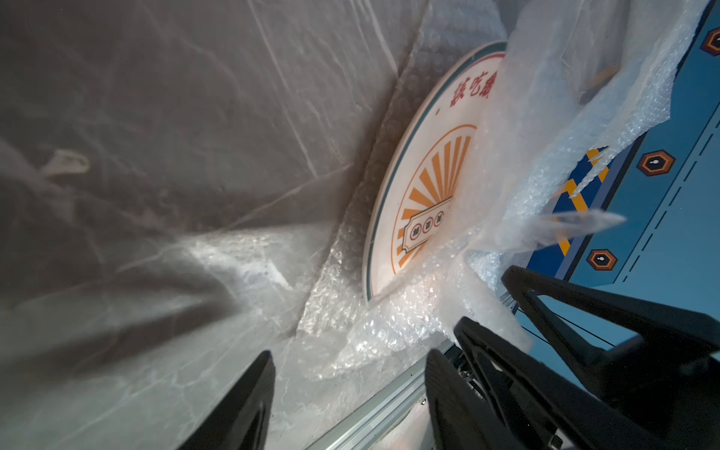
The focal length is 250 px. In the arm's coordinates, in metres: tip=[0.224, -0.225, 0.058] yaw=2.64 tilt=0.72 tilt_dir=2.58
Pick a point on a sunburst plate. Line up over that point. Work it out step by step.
Sunburst plate: pixel (420, 186)
Where the gripper would land: (294, 298)
Gap right in the picture ≈ 0.084 m
Gap up in the picture ≈ 0.035 m
Picture right, in the arm's axes = (cos(yaw), sin(yaw)) = (cos(2.64), sin(2.64)) = (-0.877, 0.481)
Picture up, in the arm's axes = (-sin(yaw), cos(yaw)) = (-0.481, -0.877)
Move = gap right × picture right + gap up × picture up = 0.084 × (-0.877, 0.481) + 0.035 × (-0.481, -0.877) = (-0.091, 0.010) m
Goal = tip + move = (0.224, -0.225) + (-0.091, 0.010) = (0.133, -0.215) m
Distance to move = √((-0.091)² + 0.010²) = 0.092 m
Lined up to begin with (within 0.02 m)? 0.092 ≥ 0.02, so no
